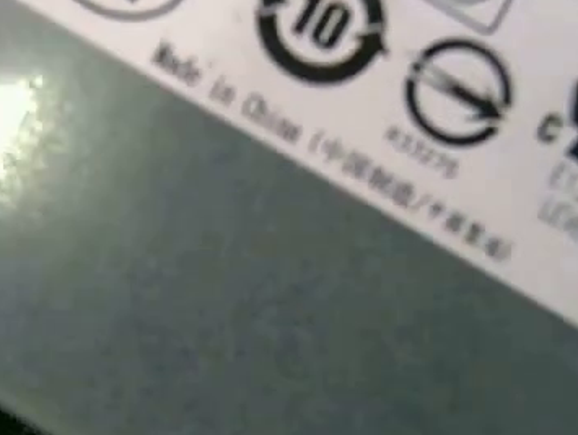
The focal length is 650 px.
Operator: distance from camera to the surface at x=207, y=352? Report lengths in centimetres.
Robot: In camera coordinates, the surface at x=207, y=352 has a depth of 3.3 centimetres.
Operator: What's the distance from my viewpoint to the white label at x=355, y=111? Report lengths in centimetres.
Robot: The white label at x=355, y=111 has a depth from the camera of 3.5 centimetres.
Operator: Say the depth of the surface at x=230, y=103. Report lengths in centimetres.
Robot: From the viewpoint of this photo, the surface at x=230, y=103 is 3.4 centimetres away.
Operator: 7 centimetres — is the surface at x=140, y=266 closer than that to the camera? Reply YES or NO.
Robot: YES
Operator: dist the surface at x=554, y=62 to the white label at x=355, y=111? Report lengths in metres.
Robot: The distance separating the surface at x=554, y=62 and the white label at x=355, y=111 is roughly 0.011 metres.
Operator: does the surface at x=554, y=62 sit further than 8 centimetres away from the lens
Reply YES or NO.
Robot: NO
